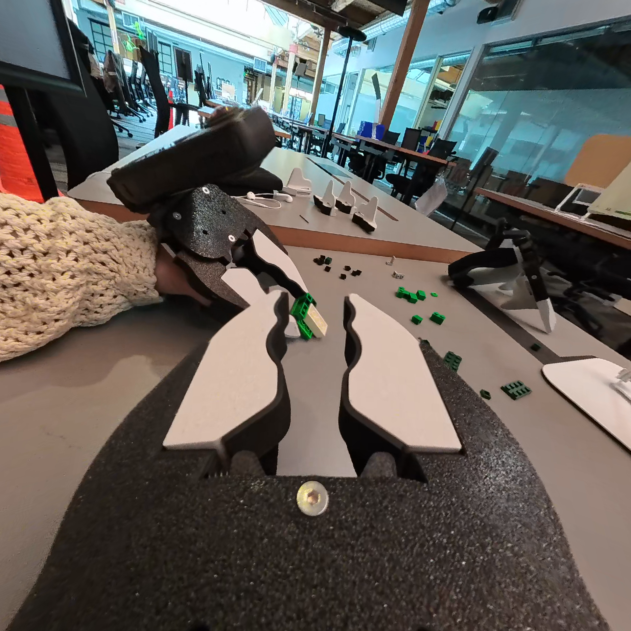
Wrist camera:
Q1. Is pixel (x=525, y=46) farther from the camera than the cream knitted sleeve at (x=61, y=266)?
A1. Yes

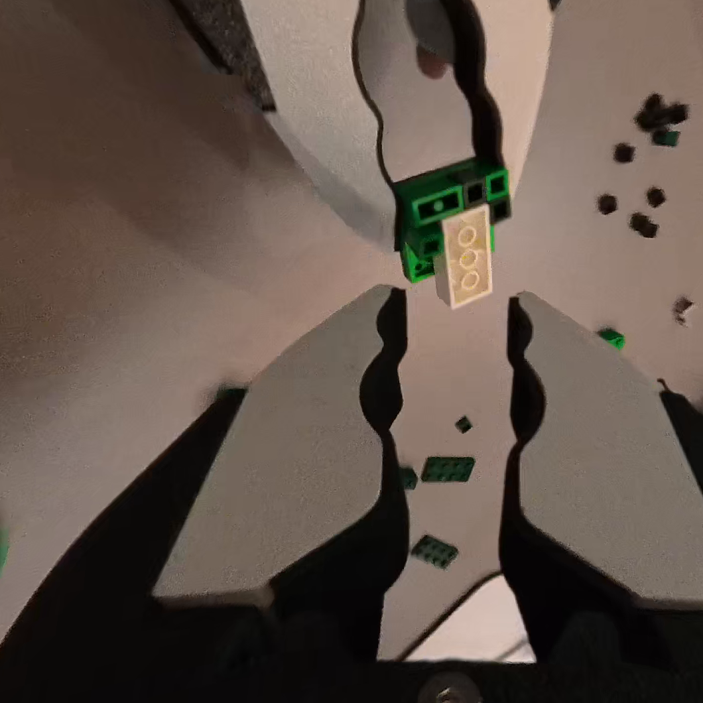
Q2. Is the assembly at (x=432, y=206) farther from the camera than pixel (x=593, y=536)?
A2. Yes

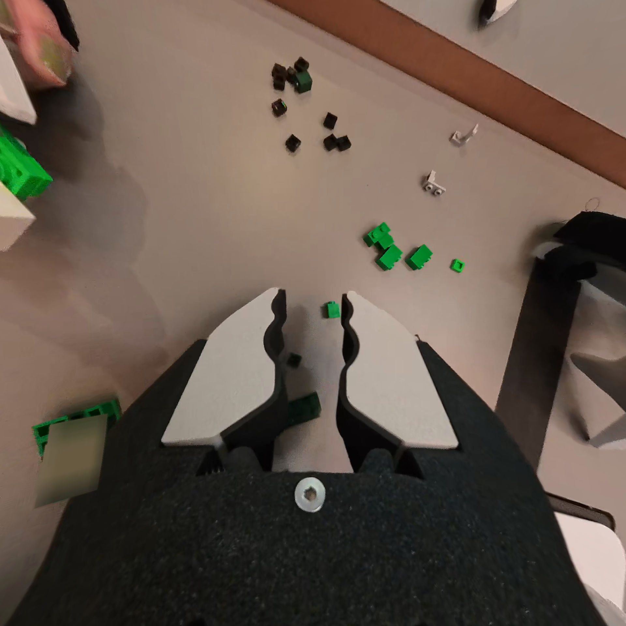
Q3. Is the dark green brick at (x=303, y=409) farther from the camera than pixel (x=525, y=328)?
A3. No

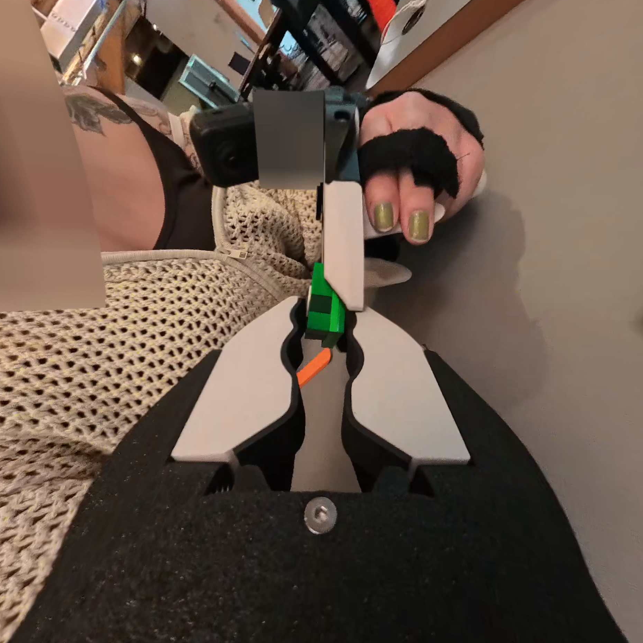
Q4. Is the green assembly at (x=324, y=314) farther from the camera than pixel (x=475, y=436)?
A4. Yes

